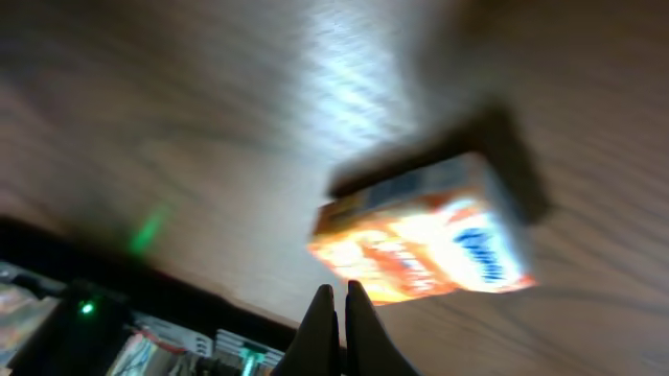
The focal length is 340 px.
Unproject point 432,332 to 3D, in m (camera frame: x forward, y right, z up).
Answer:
(0.228, 0.068, -0.099)

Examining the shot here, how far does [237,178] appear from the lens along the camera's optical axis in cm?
16.2

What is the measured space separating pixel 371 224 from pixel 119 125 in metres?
0.125

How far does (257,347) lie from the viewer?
285 millimetres

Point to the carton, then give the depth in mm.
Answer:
(429,245), 117 mm

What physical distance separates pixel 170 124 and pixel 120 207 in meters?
0.098

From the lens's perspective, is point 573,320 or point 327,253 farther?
point 573,320

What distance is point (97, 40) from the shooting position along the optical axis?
125mm

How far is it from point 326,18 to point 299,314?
222mm

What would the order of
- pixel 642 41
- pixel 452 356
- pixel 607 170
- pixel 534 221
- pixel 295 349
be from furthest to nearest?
pixel 452 356 → pixel 534 221 → pixel 607 170 → pixel 642 41 → pixel 295 349

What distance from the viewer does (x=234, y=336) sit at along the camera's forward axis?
0.931ft

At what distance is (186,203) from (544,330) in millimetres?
215

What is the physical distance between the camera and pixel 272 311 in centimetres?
27.1

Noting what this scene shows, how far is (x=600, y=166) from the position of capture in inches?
4.37

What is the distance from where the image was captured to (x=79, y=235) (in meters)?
0.259

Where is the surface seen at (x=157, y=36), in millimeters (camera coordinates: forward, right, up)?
(117, -60, 52)

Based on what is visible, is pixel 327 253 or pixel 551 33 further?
pixel 327 253

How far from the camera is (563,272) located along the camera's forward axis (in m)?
0.152
